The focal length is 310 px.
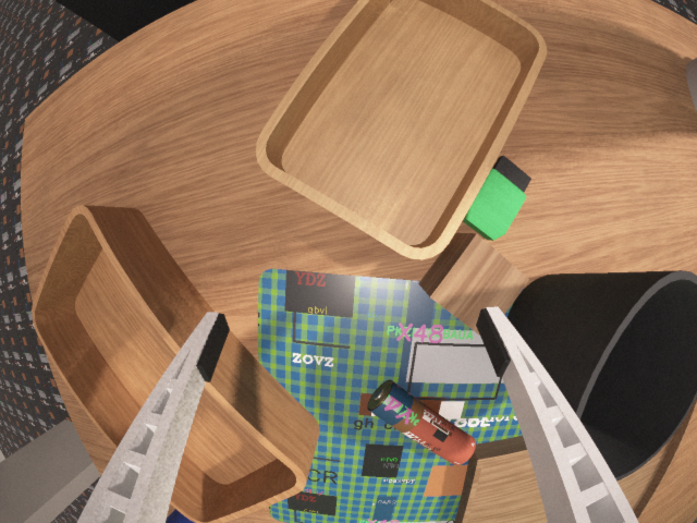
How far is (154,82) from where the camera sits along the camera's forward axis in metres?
0.158

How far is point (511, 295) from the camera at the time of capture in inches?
4.81

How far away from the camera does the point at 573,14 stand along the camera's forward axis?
0.129 metres

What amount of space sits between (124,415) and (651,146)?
0.433 m

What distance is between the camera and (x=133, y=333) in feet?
0.568

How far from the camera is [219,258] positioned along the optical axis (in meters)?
0.165

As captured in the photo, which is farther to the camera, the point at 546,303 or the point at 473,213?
the point at 473,213

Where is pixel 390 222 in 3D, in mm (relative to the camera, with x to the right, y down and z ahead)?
(21, -20, 153)

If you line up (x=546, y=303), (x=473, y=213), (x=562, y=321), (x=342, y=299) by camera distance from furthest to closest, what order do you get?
(x=342, y=299) > (x=473, y=213) > (x=546, y=303) > (x=562, y=321)

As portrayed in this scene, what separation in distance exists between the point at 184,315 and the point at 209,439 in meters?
0.105

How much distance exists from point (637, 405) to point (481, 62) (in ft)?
0.665

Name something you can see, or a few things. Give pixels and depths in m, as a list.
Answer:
- cup (637, 363): 0.103 m
- tray (404, 116): 0.147 m
- plug (498, 199): 0.137 m
- block (472, 279): 0.123 m
- battery (420, 423): 0.145 m

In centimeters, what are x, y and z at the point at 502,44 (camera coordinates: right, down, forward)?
(9.2, -13.0, 13.6)

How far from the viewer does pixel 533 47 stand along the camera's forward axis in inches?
4.66

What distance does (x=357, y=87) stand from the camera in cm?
14.7

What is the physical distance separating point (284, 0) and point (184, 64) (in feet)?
0.258

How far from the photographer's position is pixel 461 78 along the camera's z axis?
5.59 inches

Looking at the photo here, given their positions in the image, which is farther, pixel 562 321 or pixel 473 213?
pixel 473 213
